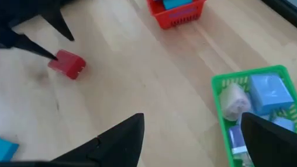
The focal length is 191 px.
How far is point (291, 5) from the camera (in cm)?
38.2
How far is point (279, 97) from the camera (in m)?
0.263
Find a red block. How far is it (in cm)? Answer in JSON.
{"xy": [69, 63], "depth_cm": 37.6}
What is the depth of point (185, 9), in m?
0.372
